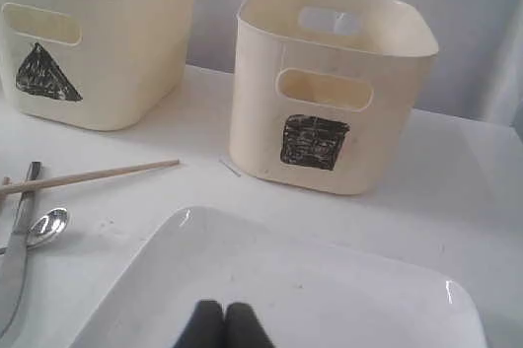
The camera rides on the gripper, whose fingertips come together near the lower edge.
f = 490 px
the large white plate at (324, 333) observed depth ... 332 mm
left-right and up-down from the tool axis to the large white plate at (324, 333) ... right: 69 mm, then down: 125 mm
